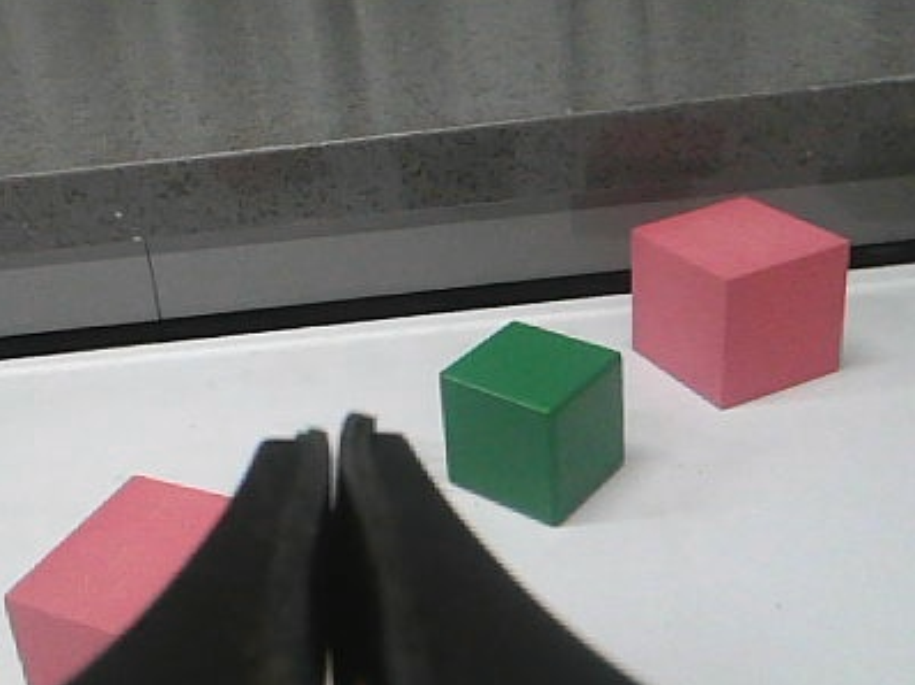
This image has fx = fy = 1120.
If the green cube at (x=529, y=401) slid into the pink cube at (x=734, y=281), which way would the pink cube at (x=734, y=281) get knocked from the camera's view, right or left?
right
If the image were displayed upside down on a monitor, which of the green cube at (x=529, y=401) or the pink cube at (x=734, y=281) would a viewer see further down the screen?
the pink cube
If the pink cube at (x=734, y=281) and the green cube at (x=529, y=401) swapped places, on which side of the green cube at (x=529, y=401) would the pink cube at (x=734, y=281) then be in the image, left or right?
left
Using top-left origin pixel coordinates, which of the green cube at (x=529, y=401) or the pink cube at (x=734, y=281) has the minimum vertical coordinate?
the pink cube
